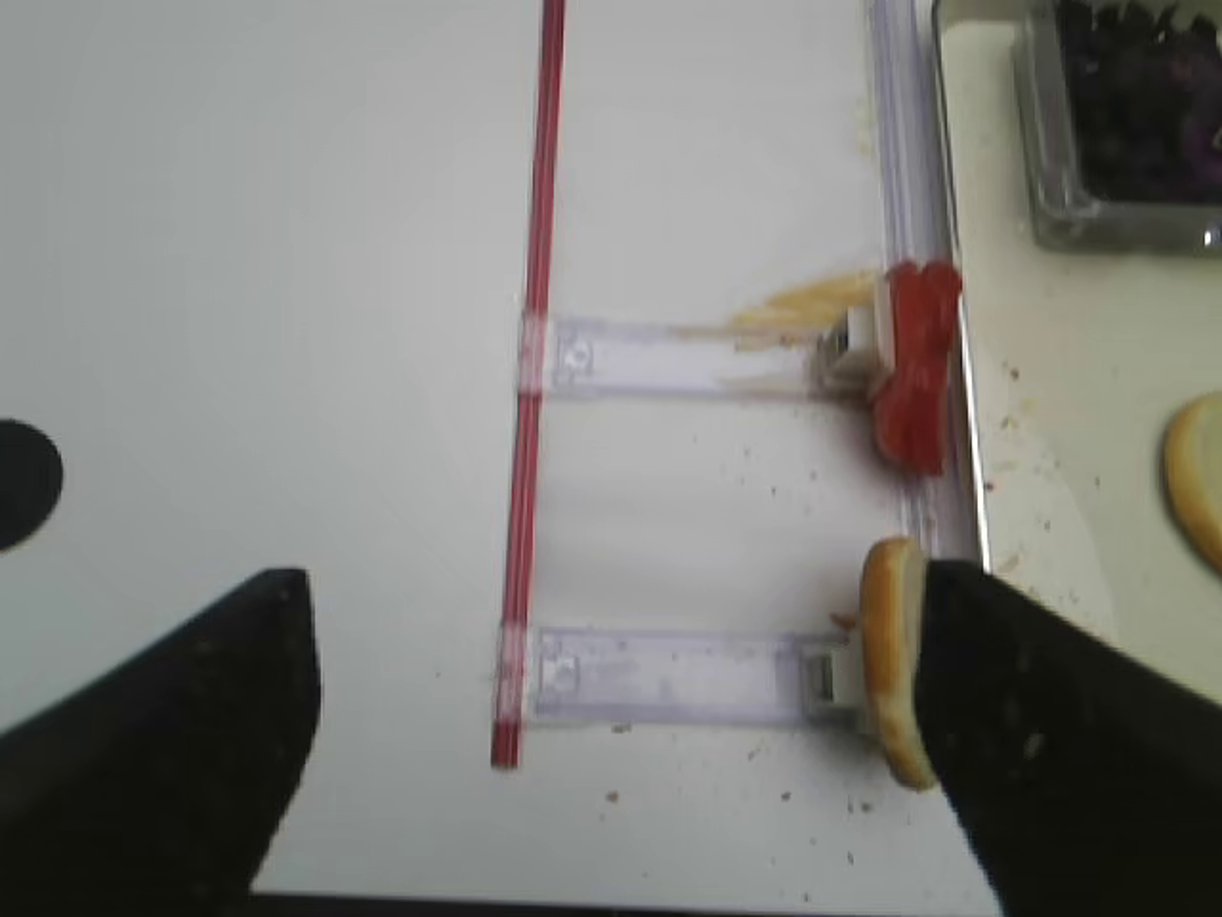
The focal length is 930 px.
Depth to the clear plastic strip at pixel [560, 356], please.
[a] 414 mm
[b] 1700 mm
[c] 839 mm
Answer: a
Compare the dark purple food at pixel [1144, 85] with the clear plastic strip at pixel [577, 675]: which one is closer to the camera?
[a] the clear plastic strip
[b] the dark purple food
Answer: a
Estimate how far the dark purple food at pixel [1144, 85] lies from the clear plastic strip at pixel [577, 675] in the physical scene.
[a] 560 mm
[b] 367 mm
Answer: b
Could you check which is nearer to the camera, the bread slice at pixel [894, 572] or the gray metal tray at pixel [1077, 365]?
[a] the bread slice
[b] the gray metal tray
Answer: a
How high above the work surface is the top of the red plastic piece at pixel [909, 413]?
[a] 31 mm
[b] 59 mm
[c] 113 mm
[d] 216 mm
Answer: b
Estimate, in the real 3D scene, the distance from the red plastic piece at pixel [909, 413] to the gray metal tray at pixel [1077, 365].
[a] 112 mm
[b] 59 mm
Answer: a
